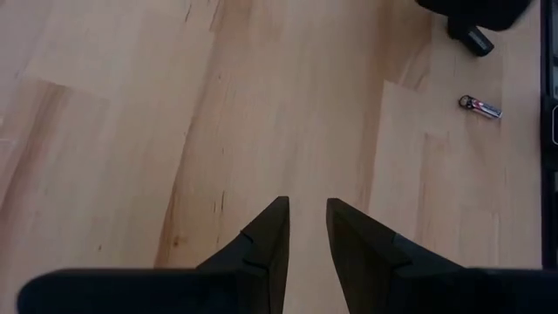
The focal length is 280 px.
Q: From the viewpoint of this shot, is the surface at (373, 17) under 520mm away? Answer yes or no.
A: Yes
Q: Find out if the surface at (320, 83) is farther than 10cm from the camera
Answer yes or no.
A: Yes
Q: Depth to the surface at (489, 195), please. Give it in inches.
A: ~10.1in
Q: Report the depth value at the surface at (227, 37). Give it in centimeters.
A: ~19.6cm
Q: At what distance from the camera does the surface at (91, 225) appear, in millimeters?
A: ~156mm
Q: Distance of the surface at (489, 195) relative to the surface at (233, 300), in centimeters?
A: ~29.6cm
